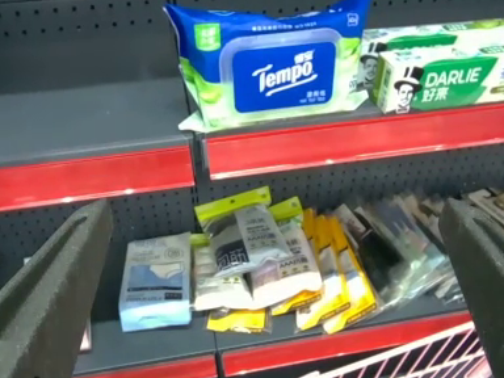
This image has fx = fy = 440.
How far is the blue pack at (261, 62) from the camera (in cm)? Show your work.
True size ≈ 16.6 cm
Endpoints: (181, 68), (358, 57)
Apparent size = √((358 − 181)² + (68 − 57)²) = 177 px
Distance from the camera = focal length × true size ÷ apparent size = 440 × 16.6 ÷ 177 = 41.3 cm
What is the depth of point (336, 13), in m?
0.39
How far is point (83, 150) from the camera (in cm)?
40.5
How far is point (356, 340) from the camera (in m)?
0.77
